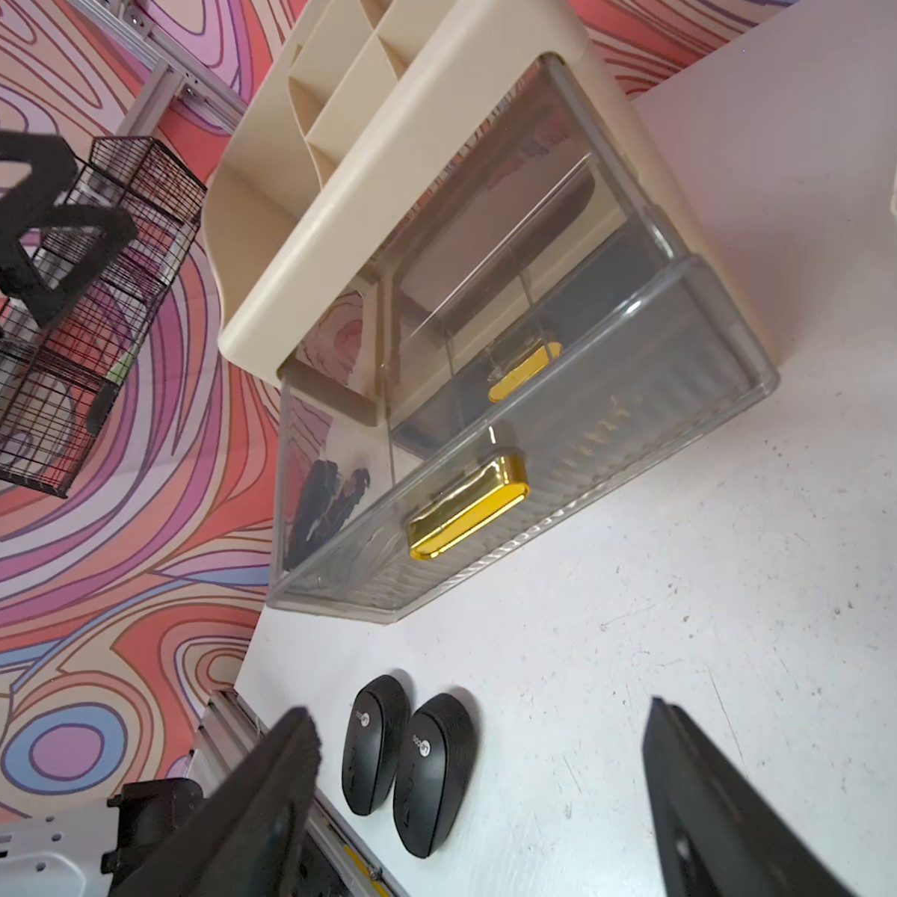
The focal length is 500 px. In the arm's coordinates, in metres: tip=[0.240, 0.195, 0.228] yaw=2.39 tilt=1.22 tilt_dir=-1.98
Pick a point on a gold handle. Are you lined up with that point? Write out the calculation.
Gold handle: pixel (493, 487)
Where the gripper would land, going straight down: (819, 793)
Error right in the image ≈ -0.020 m
Error up in the image ≈ 0.068 m
Image right, in the arm's axes = (cos(yaw), sin(yaw)) = (cos(2.39), sin(2.39)) = (-0.731, 0.683)
Image up, in the arm's axes = (-sin(yaw), cos(yaw)) = (-0.683, -0.731)
Move = error right × image right + error up × image up = -0.020 × (-0.731, 0.683) + 0.068 × (-0.683, -0.731) = (-0.032, -0.063) m
New position = tip + move = (0.240, 0.195) + (-0.032, -0.063) = (0.208, 0.132) m
Distance to move = √((-0.032)² + (-0.063)²) = 0.071 m
Lined up (within 0.02 m)? 0.071 ≥ 0.02, so no
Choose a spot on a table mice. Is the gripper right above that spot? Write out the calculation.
Table mice: pixel (439, 742)
Where the gripper would land, going straight down: (819, 793)
Error right in the image ≈ -0.229 m
Error up in the image ≈ 0.034 m
Image right, in the arm's axes = (cos(yaw), sin(yaw)) = (cos(2.39), sin(2.39)) = (-0.731, 0.683)
Image up, in the arm's axes = (-sin(yaw), cos(yaw)) = (-0.683, -0.731)
Move = error right × image right + error up × image up = -0.229 × (-0.731, 0.683) + 0.034 × (-0.683, -0.731) = (0.144, -0.181) m
New position = tip + move = (0.240, 0.195) + (0.144, -0.181) = (0.384, 0.014) m
Distance to move = √(0.144² + (-0.181)²) = 0.231 m
Lined up (within 0.02 m)? 0.231 ≥ 0.02, so no
